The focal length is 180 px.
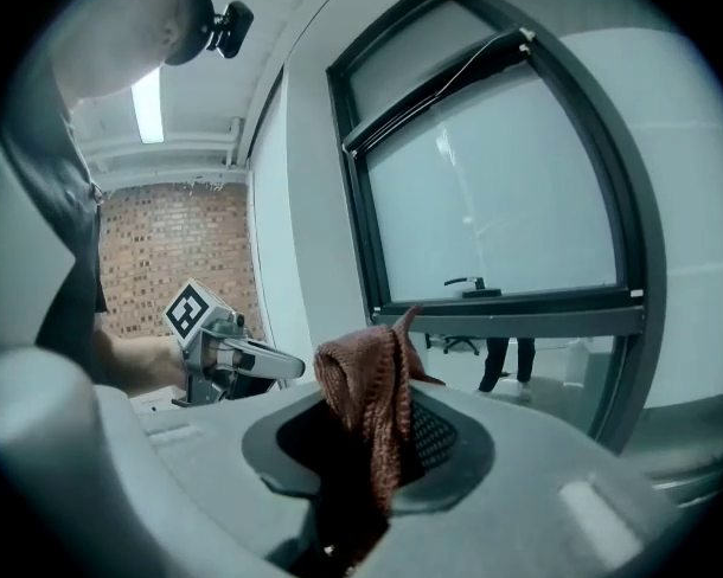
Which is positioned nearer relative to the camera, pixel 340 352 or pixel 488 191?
pixel 340 352

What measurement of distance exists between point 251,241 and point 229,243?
272 mm

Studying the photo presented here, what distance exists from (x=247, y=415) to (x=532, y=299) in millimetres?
561

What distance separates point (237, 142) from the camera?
4.145ft

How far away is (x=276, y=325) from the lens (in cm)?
110.4

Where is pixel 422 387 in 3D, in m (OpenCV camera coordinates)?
(0.030, 0.050, 0.080)

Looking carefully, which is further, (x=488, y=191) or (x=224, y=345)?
(x=488, y=191)

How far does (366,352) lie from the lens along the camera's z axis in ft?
0.279

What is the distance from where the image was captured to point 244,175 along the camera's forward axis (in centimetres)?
154.4

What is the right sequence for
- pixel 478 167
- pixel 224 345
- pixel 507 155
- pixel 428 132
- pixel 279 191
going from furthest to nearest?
1. pixel 279 191
2. pixel 428 132
3. pixel 478 167
4. pixel 507 155
5. pixel 224 345

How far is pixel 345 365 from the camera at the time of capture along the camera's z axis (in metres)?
0.077

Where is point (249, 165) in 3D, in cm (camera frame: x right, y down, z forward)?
(-122.0, -132.7, 152.7)

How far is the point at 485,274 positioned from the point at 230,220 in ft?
7.018

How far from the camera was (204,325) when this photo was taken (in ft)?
0.606

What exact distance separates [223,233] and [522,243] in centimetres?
220.4

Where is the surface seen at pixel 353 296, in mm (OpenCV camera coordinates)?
(-35, 34, 794)

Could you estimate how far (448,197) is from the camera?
0.529 metres

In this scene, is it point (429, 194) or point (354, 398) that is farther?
point (429, 194)

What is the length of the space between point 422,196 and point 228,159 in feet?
6.576

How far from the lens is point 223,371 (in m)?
0.193

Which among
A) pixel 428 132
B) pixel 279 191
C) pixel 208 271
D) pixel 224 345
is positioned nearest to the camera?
pixel 224 345

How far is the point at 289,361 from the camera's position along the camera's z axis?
0.203 m

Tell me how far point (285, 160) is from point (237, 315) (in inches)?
29.67
